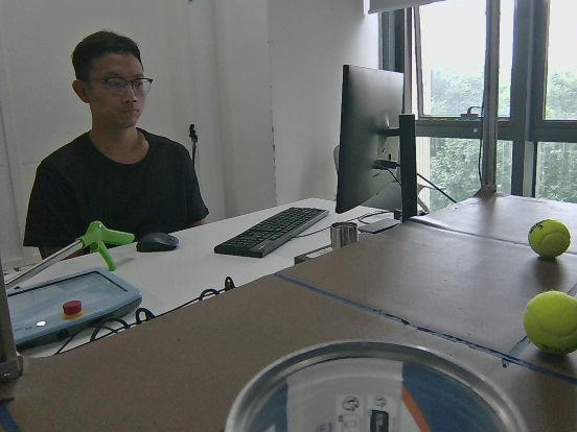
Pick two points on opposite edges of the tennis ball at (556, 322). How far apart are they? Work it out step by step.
Actual span: about 6.6 cm
Edge pixels: (556, 291), (556, 354)
Span in pixels = 354 - 291 = 63 px
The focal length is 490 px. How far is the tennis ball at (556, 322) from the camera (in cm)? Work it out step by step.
Depth = focal length * actual span / span in pixels = 490 * 6.6 / 63 = 51.3 cm
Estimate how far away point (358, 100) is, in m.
1.07
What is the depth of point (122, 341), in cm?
59.3
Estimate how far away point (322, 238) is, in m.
1.34
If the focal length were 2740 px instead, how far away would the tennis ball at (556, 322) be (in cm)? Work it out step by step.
Depth = focal length * actual span / span in pixels = 2740 * 6.6 / 63 = 287.0 cm
